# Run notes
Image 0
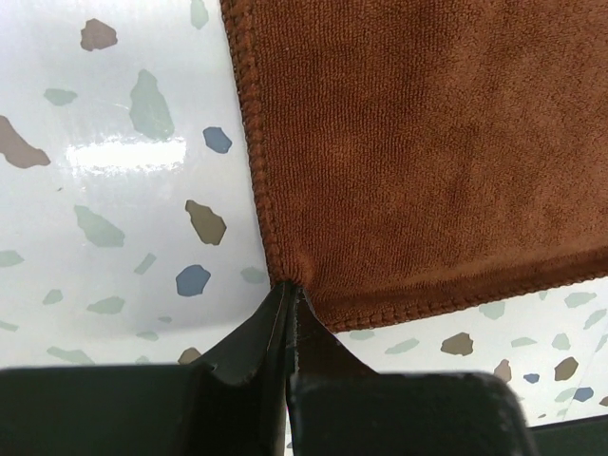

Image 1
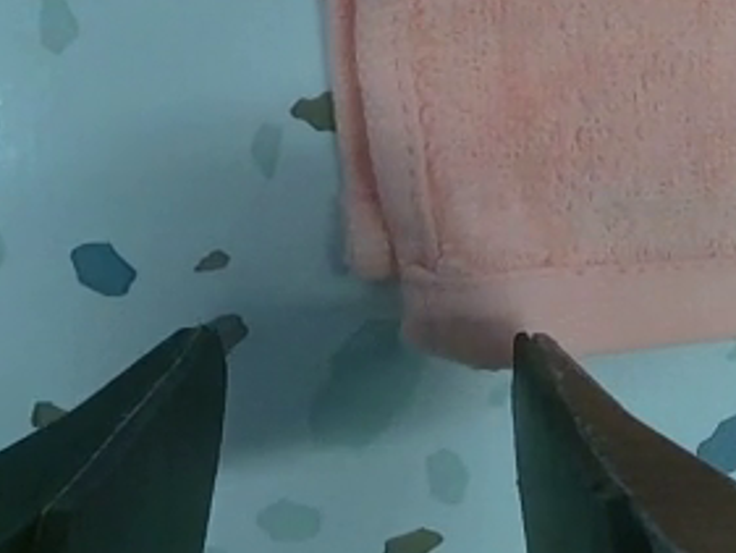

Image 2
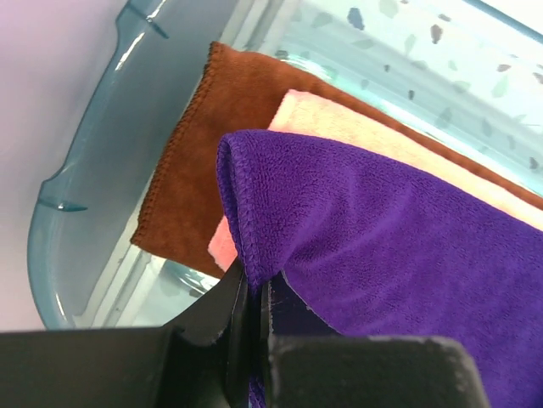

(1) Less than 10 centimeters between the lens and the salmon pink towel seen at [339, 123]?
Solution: No.
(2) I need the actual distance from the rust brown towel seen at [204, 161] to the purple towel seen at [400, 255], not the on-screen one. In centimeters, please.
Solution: 13.3 centimeters.
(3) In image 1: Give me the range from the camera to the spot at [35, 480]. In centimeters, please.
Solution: 9.4 centimeters.
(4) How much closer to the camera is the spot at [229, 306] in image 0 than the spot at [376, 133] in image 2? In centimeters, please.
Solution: 4.4 centimeters.
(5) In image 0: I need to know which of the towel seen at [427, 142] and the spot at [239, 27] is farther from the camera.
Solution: The towel seen at [427, 142].
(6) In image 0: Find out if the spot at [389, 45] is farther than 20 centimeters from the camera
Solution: No.
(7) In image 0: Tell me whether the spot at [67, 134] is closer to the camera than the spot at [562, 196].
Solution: Yes.
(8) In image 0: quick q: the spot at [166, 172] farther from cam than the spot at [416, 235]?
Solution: No.
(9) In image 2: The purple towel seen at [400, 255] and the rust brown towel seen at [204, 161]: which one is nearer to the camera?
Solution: The purple towel.
